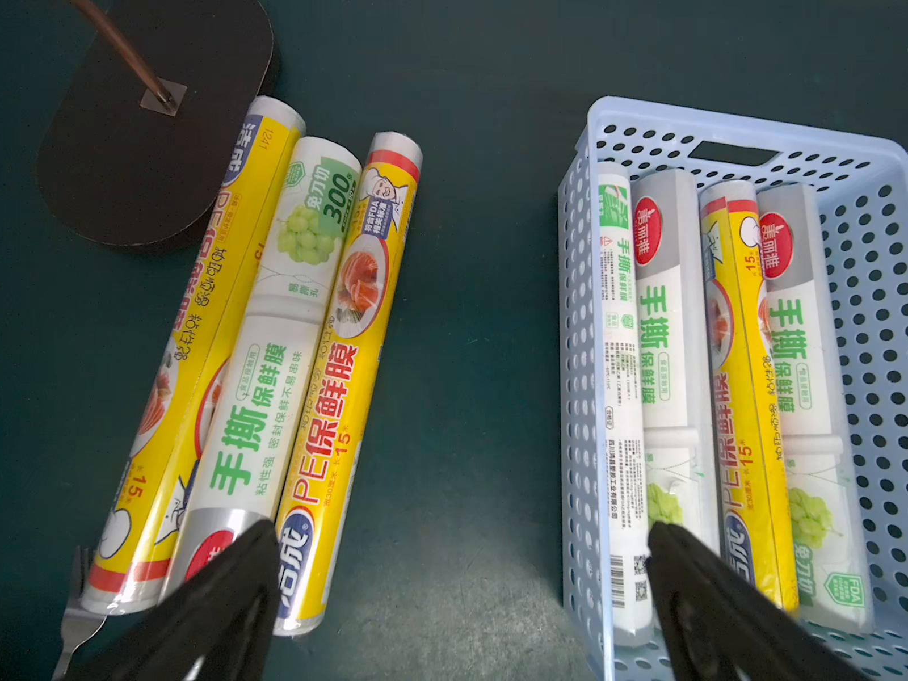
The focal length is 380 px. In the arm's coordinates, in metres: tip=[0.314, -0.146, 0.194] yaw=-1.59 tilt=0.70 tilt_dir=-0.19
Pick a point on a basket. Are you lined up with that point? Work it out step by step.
Basket: pixel (815, 137)
Spot straight below the gripper: (432, 466)
Gap right in the picture ≈ 0.269 m
Gap up in the picture ≈ 0.215 m
Picture right, in the arm's axes = (cos(yaw), sin(yaw)) = (cos(-1.59), sin(-1.59)) = (-0.019, -1.000)
Picture up, in the arm's axes = (-sin(yaw), cos(yaw)) = (1.000, -0.019)
Move = gap right * picture right + gap up * picture up = 0.269 * (-0.019, -1.000) + 0.215 * (1.000, -0.019) = (0.210, -0.273) m
Target = tip + move = (0.314, -0.146) + (0.210, -0.273) = (0.524, -0.419) m
Length of the move = sqrt(0.210^2 + (-0.273)^2) = 0.344 m
Lined up (within 0.02 m)? 0.344 >= 0.02, so no
